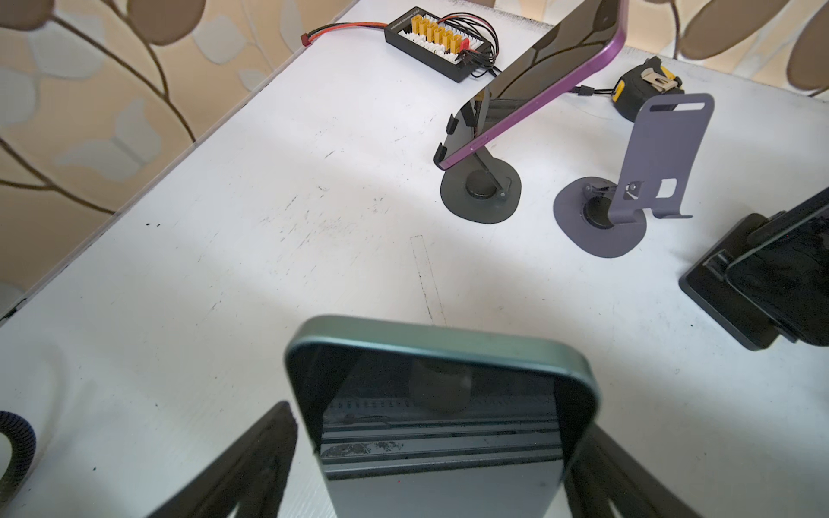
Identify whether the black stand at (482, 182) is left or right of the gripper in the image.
right

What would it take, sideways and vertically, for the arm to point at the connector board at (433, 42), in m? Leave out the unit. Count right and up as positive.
[0.016, 0.148]

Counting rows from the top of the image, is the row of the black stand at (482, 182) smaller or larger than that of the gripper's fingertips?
smaller

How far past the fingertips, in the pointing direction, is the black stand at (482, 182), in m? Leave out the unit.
0.236

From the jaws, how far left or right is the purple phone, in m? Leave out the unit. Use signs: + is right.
0.092

